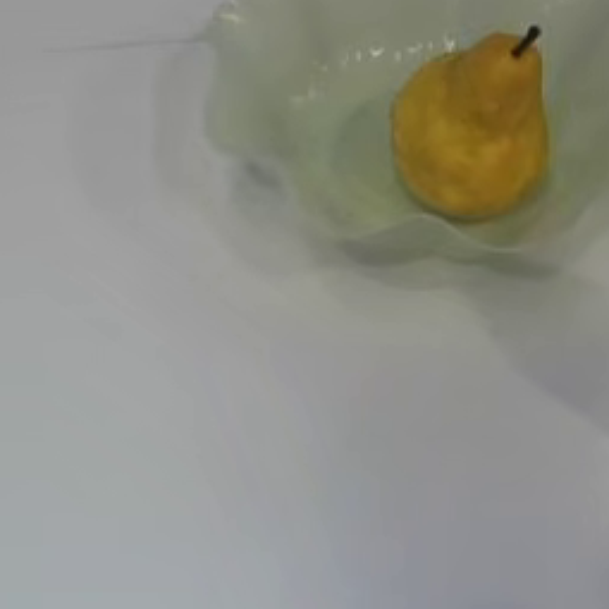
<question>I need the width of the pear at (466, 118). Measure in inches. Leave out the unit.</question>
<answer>2.6</answer>
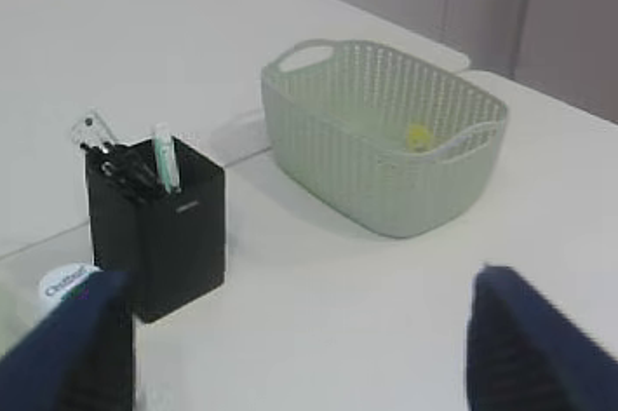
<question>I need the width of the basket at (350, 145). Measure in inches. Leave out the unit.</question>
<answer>8.4</answer>
